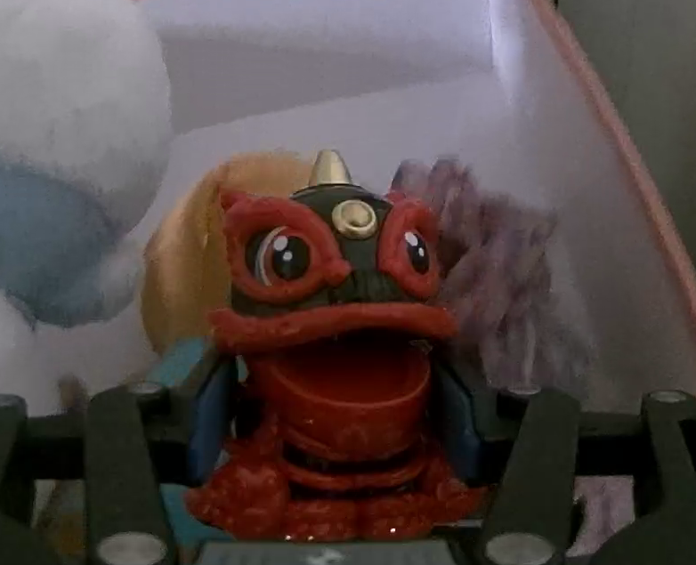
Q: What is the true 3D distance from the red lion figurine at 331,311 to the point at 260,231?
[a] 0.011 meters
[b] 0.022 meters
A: [b]
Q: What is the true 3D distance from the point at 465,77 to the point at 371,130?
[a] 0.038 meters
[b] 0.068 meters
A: [b]
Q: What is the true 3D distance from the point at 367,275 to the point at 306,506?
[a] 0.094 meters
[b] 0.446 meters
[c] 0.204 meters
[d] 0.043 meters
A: [d]
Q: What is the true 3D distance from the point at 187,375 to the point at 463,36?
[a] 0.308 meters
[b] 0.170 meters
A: [a]
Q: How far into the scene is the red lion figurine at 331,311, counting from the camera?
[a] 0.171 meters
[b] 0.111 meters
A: [b]
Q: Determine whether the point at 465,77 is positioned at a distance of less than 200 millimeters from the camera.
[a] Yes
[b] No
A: [b]
